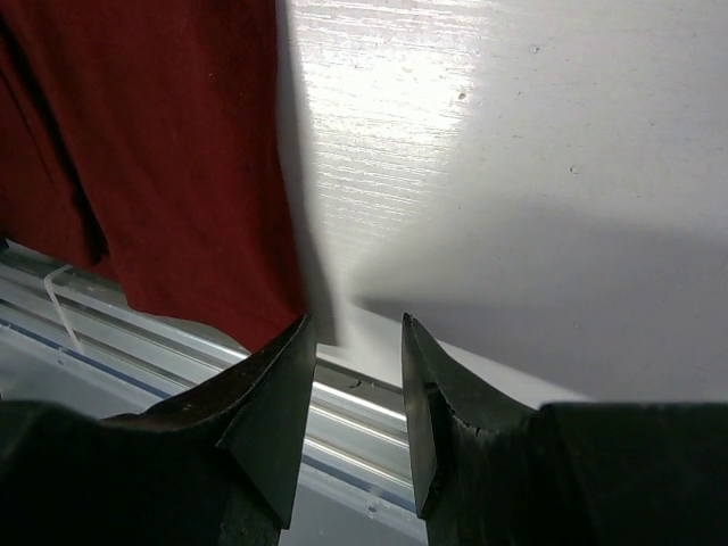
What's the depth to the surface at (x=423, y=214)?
12.8 cm or so.
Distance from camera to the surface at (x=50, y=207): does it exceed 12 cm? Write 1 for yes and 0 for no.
1
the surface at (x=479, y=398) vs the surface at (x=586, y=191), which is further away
The surface at (x=586, y=191) is farther.
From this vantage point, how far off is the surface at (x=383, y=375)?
17.5 cm.
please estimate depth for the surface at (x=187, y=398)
Depth: 8.2 cm.
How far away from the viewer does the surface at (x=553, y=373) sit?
13.8 cm from the camera.
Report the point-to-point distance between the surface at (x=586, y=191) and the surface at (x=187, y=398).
Straight line: 9.8 cm.
